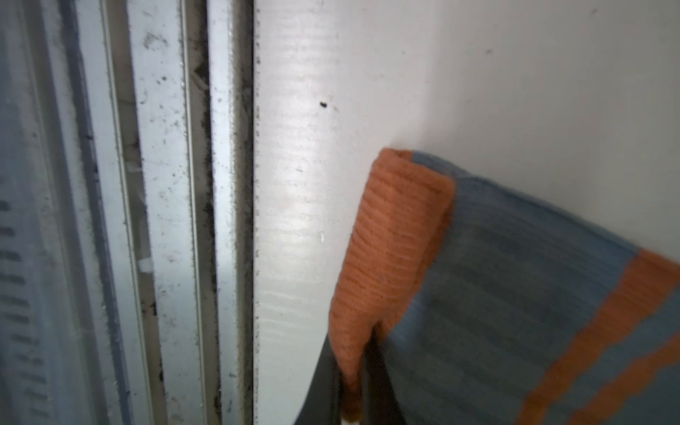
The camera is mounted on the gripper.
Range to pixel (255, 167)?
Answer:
3.6in.
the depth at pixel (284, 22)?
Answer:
3.1in.
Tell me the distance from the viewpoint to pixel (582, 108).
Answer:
2.9in.
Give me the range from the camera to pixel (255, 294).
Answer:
4.0in.
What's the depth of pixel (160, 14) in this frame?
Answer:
3.2in.
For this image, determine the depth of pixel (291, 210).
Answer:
3.6in.
